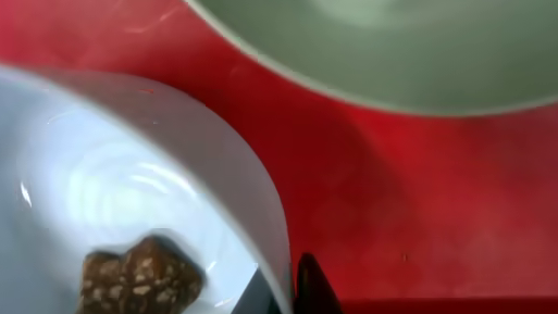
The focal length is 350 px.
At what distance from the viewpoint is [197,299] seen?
12.0 cm

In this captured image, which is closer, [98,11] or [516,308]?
[98,11]

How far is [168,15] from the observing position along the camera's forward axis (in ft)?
0.337

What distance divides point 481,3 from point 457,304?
10.5cm

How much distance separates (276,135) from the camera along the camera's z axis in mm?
115

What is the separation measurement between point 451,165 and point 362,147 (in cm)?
3.1

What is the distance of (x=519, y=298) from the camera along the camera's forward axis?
129 millimetres

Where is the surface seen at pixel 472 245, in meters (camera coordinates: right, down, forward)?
(0.070, 0.032, 0.126)

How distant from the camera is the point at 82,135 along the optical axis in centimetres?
10.2

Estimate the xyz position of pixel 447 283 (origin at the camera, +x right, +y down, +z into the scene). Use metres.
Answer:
(0.064, 0.048, 0.132)

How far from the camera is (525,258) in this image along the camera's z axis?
0.126 metres

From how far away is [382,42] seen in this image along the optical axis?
9.8 centimetres

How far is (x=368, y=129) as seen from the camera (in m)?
0.112

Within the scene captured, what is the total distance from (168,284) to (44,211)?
0.045m

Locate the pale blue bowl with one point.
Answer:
(54, 189)

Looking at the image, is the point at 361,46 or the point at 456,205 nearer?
the point at 361,46
